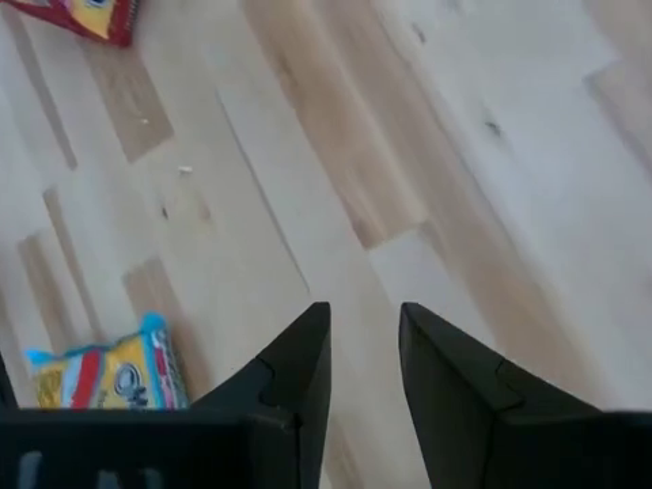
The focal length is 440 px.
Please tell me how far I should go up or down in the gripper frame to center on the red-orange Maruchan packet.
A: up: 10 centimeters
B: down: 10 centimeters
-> A
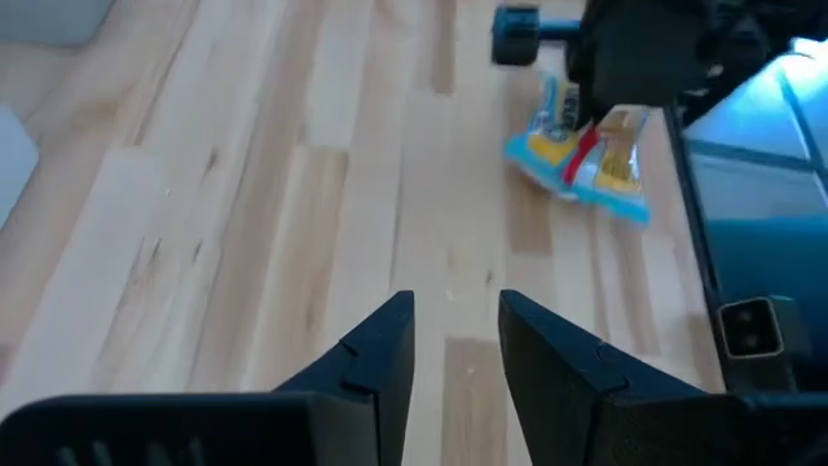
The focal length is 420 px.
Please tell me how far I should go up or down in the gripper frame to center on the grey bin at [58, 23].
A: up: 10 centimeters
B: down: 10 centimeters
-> A
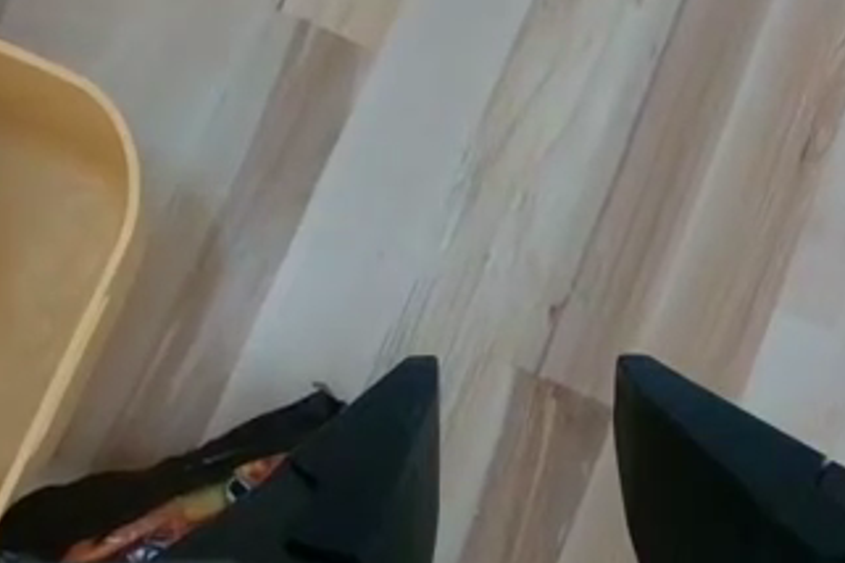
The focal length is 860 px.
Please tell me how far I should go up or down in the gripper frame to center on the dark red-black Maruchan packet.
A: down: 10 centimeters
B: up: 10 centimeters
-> A
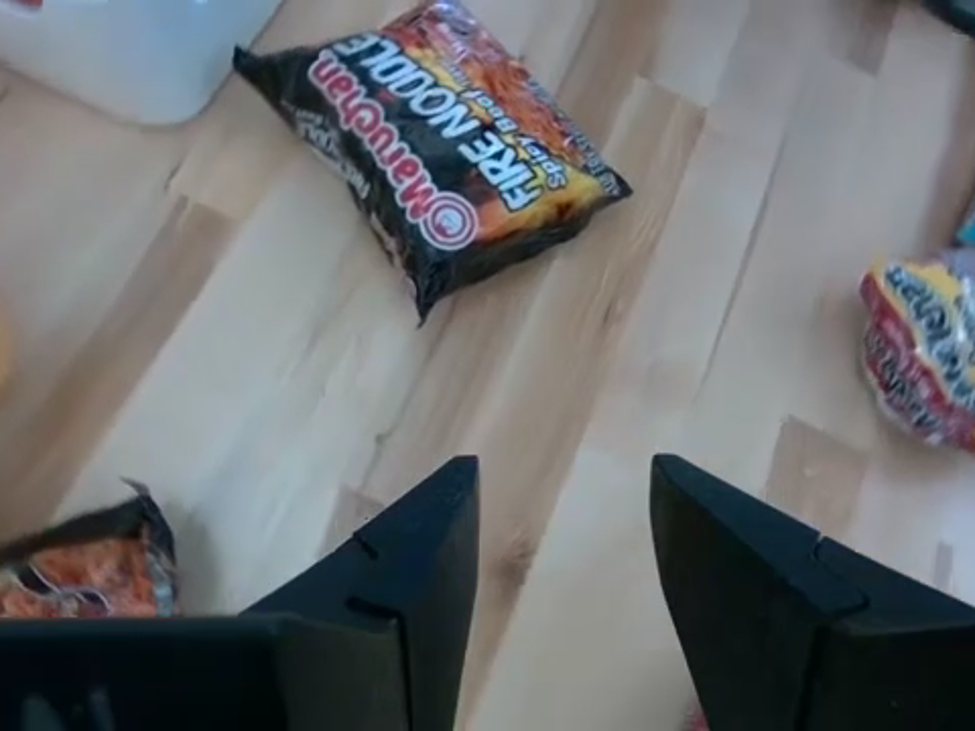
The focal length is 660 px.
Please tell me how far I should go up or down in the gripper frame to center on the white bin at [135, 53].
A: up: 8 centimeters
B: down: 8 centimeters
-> A
